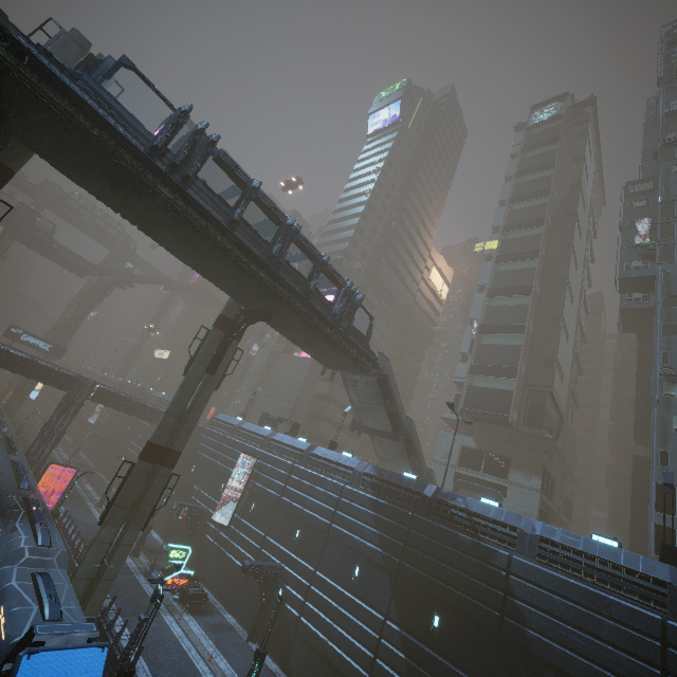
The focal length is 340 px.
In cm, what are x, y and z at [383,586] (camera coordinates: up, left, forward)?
(-1558, -282, 2127)

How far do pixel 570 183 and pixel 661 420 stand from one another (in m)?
40.1

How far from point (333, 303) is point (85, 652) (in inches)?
751

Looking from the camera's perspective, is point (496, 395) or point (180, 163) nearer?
point (180, 163)

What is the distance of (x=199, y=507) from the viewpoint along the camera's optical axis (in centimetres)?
3325

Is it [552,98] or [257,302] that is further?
[552,98]

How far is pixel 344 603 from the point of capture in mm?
21922

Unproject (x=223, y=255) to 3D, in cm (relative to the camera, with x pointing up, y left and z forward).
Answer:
(431, 595, 1756)

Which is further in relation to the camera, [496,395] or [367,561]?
[496,395]

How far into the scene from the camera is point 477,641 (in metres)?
17.4

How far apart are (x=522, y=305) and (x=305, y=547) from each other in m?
37.8

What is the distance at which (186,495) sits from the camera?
37.1 metres

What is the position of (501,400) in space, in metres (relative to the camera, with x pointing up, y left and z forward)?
(-7.19, -18.98, 39.31)

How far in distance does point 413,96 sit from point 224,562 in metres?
88.9

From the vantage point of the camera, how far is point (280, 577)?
2552 centimetres

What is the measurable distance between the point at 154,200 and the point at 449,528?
23.9m

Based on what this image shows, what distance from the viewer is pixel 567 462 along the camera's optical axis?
155ft

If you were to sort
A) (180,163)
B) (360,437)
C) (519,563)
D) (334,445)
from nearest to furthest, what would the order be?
1. (180,163)
2. (519,563)
3. (334,445)
4. (360,437)

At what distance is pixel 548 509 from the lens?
3862 centimetres

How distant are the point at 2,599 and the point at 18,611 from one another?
3.07ft

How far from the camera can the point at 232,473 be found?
3456cm

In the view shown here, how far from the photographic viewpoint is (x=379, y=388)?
28.3m

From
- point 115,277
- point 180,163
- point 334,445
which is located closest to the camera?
point 180,163
